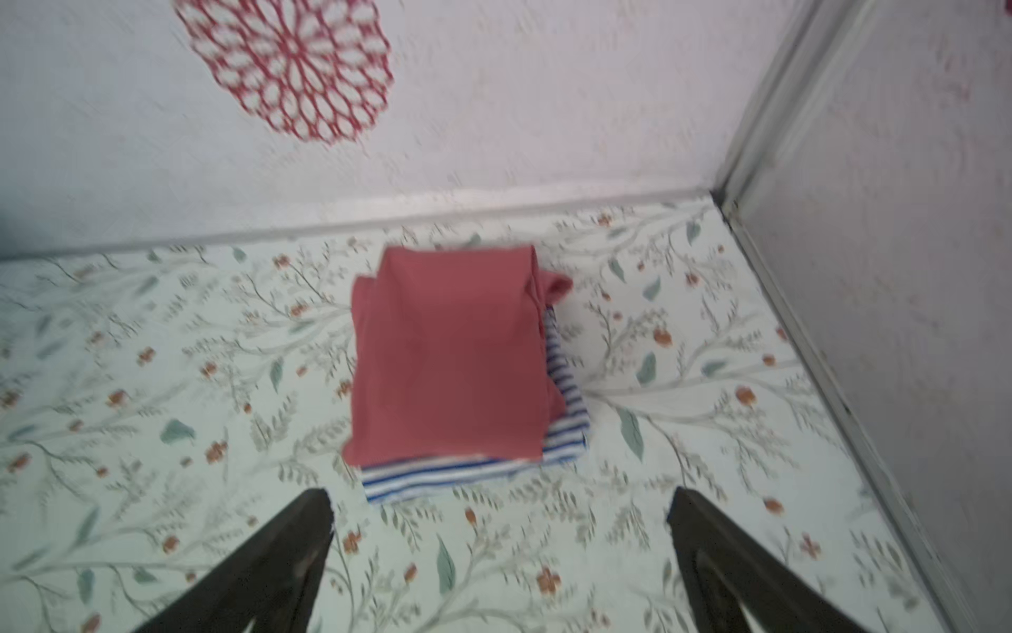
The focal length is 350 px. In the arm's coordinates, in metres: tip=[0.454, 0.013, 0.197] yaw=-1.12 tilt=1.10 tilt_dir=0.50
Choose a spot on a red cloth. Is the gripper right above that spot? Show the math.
Red cloth: at (455, 390)
Going straight down, the gripper lands at: (522, 555)
Offset right in the picture ≈ -0.044 m
Offset up in the picture ≈ 0.091 m
Picture right, in the arm's axes = (cos(yaw), sin(yaw)) = (cos(-1.12), sin(-1.12)) = (0.436, -0.900)
Picture up, in the arm's axes = (-sin(yaw), cos(yaw)) = (0.900, 0.436)
Move = offset right · picture right + offset up · picture up = -0.044 · (0.436, -0.900) + 0.091 · (0.900, 0.436) = (0.063, 0.079) m
Goal = tip + move = (0.454, 0.013) + (0.063, 0.079) = (0.517, 0.092) m
Length of the move = √(0.063² + 0.079²) = 0.101 m
Lined up (within 0.02 m)? 0.101 ≥ 0.02, so no
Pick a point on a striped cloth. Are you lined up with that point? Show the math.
Striped cloth: at (412, 478)
Going straight down, the gripper lands at: (522, 555)
Offset right in the picture ≈ -0.077 m
Offset up in the picture ≈ 0.044 m
Picture right, in the arm's axes = (cos(yaw), sin(yaw)) = (cos(-1.12), sin(-1.12)) = (0.436, -0.900)
Picture up, in the arm's axes = (-sin(yaw), cos(yaw)) = (0.900, 0.436)
Move = offset right · picture right + offset up · picture up = -0.077 · (0.436, -0.900) + 0.044 · (0.900, 0.436) = (0.006, 0.088) m
Goal = tip + move = (0.454, 0.013) + (0.006, 0.088) = (0.460, 0.101) m
Length of the move = √(0.006² + 0.088²) = 0.088 m
Lined up (within 0.02 m)? 0.088 ≥ 0.02, so no
